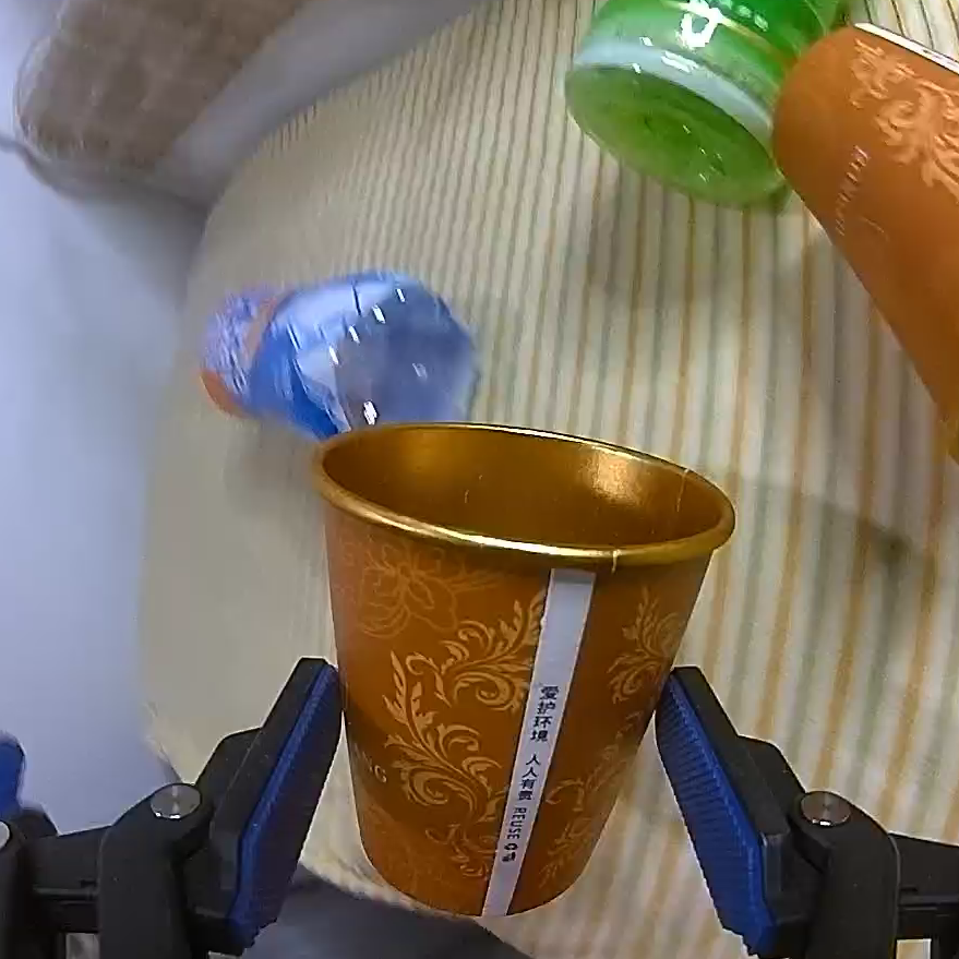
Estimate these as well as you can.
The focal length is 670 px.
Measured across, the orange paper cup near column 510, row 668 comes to 5.4cm.
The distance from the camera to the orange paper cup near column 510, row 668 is 9.1cm.
